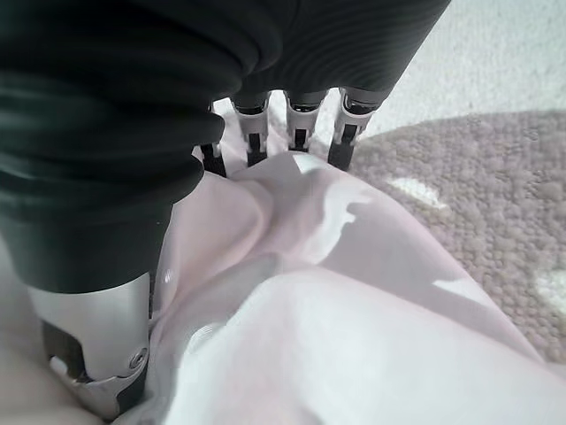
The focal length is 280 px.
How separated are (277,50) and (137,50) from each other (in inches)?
1.27

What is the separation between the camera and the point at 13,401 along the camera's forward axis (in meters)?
0.074

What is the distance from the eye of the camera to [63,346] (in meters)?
0.066

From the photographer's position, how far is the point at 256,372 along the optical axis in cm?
8.2

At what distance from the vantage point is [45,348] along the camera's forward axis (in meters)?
0.068

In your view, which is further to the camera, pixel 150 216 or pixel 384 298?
pixel 384 298

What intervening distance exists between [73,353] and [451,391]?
9.9 cm

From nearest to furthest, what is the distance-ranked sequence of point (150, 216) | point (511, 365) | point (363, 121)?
point (150, 216) → point (511, 365) → point (363, 121)

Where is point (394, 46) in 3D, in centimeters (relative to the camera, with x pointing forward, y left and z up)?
(7.5, -3.3, 4.8)

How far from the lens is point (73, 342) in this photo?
6.5 cm

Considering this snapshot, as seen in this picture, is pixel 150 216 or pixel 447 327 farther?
pixel 447 327

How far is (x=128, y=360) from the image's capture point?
0.240ft

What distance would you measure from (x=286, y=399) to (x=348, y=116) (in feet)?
0.342

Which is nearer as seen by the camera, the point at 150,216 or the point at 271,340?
the point at 150,216

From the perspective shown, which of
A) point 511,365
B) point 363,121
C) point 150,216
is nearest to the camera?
point 150,216

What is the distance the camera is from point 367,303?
0.092 meters

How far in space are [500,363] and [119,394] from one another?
108mm

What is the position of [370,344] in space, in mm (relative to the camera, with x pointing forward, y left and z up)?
(84, -30, -35)

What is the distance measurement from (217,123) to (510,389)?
10.6 cm

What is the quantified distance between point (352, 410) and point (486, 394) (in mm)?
38

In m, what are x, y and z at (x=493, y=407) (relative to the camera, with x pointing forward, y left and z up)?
(0.076, -0.061, -0.049)

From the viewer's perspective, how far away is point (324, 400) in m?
0.079

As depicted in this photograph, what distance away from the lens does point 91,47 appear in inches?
1.58
